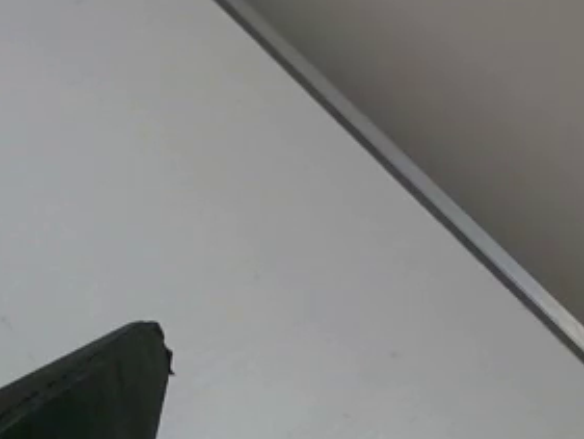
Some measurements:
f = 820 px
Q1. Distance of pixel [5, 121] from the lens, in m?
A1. about 0.431 m

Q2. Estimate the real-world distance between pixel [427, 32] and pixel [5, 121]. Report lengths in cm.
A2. about 22.0 cm

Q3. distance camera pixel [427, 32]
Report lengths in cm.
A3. about 44.4 cm

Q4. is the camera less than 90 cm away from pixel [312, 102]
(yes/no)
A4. yes

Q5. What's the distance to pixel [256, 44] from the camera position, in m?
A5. about 0.490 m

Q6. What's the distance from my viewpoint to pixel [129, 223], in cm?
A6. about 39.4 cm

